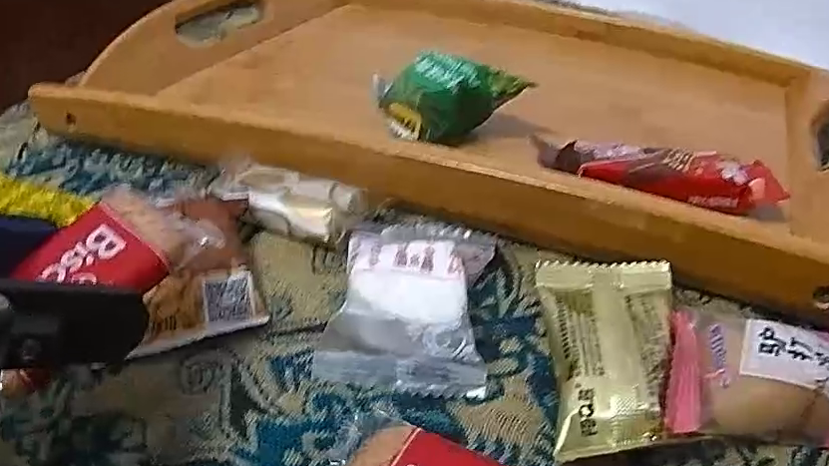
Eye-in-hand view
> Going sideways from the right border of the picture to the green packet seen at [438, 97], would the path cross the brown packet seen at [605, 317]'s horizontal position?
yes
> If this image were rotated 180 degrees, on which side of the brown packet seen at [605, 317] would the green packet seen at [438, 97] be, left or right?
right
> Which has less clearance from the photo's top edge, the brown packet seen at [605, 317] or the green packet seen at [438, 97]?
the green packet
